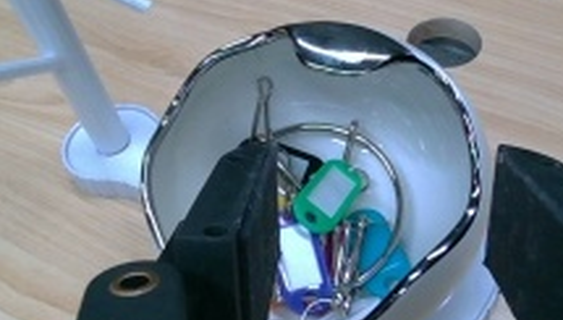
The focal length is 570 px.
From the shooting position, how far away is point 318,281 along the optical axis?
0.783ft

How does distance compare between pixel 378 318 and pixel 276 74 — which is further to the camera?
pixel 276 74

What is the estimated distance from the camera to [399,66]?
21.4 centimetres

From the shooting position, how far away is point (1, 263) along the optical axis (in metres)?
0.319

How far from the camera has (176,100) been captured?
24.1 cm

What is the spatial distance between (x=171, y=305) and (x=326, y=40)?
0.161m

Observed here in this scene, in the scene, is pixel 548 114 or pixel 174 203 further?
pixel 548 114

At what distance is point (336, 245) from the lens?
24.9 centimetres

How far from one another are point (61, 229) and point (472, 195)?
23.2 centimetres

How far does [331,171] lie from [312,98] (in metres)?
0.037

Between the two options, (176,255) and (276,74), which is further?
(276,74)

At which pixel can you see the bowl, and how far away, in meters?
(441,135), 0.227 meters

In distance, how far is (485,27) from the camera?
0.375 m

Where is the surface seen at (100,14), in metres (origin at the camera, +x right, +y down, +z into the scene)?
(-0.134, -0.109, 0.446)

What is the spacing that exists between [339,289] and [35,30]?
179 millimetres

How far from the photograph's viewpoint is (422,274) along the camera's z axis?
180 mm

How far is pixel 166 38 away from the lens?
417mm

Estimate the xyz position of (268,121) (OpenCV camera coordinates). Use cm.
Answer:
(-0.6, -1.8, 27.8)
